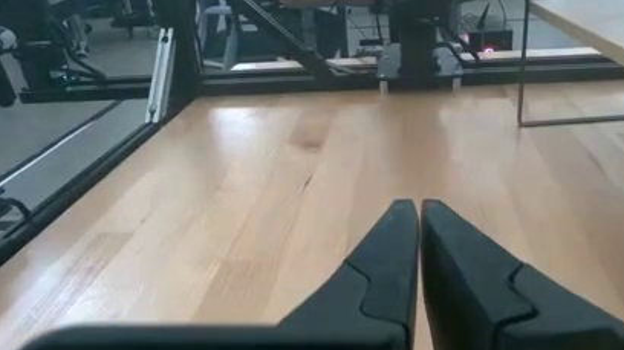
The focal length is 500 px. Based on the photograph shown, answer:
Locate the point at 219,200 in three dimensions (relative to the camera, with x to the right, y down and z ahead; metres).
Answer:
(-0.086, 0.024, 0.495)

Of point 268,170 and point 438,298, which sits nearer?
point 438,298

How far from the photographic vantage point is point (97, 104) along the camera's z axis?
0.816 meters

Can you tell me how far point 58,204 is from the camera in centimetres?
51.9

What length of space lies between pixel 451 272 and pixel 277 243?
1.134ft

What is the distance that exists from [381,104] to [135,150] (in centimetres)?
31.8

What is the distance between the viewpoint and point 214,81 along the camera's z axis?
0.793 meters

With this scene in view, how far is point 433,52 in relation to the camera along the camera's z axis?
709mm

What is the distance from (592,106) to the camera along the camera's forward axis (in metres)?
0.587

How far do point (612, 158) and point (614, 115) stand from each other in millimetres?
118

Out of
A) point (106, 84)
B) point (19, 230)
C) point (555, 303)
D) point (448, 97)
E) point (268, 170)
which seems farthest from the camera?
point (106, 84)

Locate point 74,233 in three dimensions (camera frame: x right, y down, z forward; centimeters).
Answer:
(-20.8, 5.0, 47.5)

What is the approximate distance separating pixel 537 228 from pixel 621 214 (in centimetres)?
7.6

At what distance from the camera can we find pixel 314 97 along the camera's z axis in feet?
2.408

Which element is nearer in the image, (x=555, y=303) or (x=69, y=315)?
(x=555, y=303)

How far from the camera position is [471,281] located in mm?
69

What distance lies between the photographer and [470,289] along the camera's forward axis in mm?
69

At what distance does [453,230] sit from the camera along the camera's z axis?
8.4cm

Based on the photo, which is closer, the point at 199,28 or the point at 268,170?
the point at 268,170

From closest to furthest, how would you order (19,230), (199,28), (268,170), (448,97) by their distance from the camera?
(19,230) → (268,170) → (448,97) → (199,28)

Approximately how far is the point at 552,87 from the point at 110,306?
1.971 feet

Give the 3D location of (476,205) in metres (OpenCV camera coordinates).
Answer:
(0.146, 0.027, 0.428)

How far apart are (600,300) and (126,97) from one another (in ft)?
2.383
